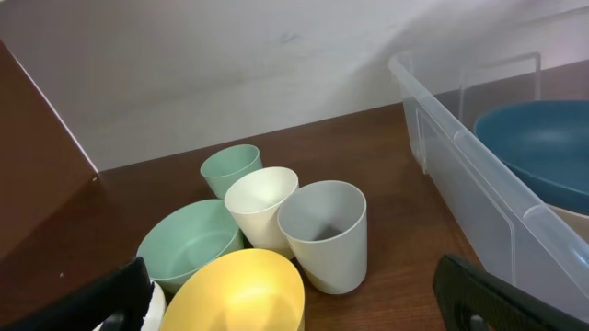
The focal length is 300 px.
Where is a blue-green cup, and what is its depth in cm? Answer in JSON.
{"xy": [236, 161], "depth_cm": 41.0}
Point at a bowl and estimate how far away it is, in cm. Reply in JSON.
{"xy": [242, 294], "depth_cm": 29.1}
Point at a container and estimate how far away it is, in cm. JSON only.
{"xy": [471, 73], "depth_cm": 55.9}
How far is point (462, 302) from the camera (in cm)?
8.1
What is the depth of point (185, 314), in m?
0.254
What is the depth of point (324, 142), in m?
0.532
